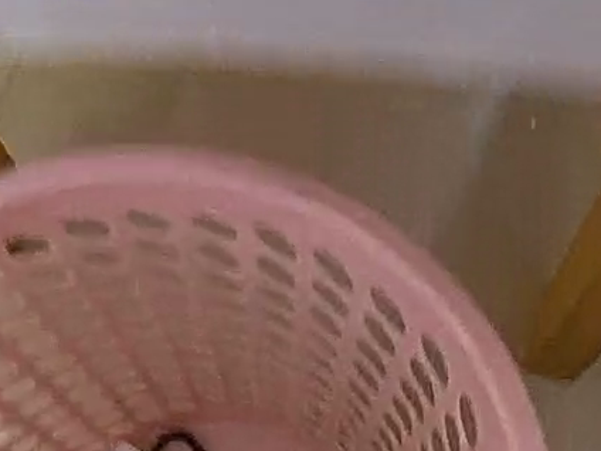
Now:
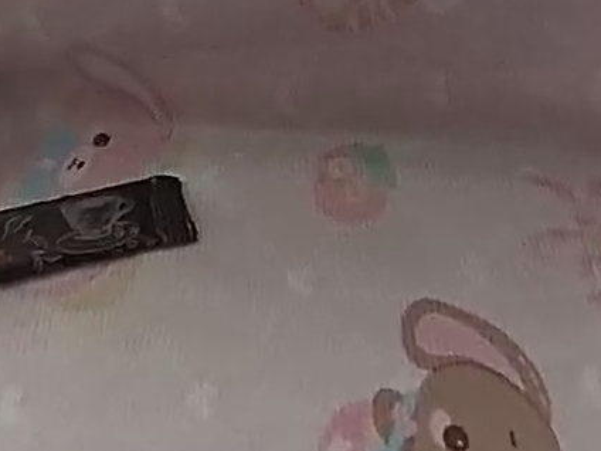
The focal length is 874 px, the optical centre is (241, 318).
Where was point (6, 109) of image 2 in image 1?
out of view
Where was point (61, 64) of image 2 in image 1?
out of view
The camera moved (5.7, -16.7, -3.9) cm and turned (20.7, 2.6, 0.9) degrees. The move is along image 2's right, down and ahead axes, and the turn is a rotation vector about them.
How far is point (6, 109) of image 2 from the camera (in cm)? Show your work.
In image 1: out of view, so can't triangulate
Depth by eye ≈ 25.1 cm
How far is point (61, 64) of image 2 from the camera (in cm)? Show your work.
In image 1: out of view, so can't triangulate
Depth by eye ≈ 23.7 cm
